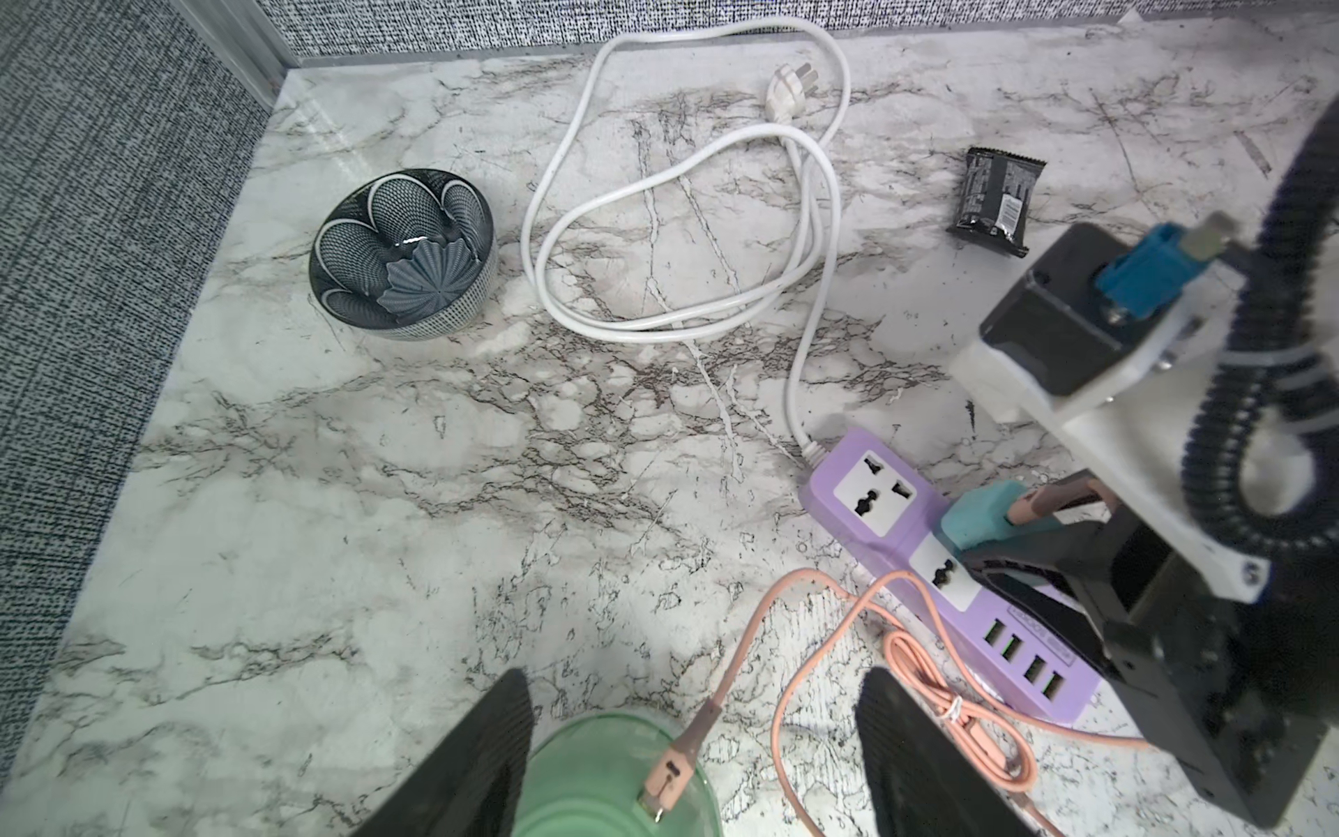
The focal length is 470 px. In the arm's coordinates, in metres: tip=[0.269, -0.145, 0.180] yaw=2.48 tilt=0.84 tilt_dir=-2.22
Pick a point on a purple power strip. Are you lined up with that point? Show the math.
Purple power strip: pixel (1020, 658)
Going straight down, the gripper lands at: (688, 647)
Offset right in the image ≈ 0.159 m
Offset up in the image ≈ -0.003 m
Image right, in the arm's axes = (cos(yaw), sin(yaw)) = (cos(2.48), sin(2.48)) = (-0.789, 0.614)
Image up, in the arm's axes = (-sin(yaw), cos(yaw)) = (-0.614, -0.789)
Move = offset right * image right + offset up * image up = 0.159 * (-0.789, 0.614) + (-0.003) * (-0.614, -0.789) = (-0.124, 0.100) m
New position = tip + move = (0.269, -0.145) + (-0.124, 0.100) = (0.145, -0.045) m
Length of the move = sqrt((-0.124)^2 + 0.100^2) = 0.159 m
Lined up (within 0.02 m)? 0.159 >= 0.02, so no
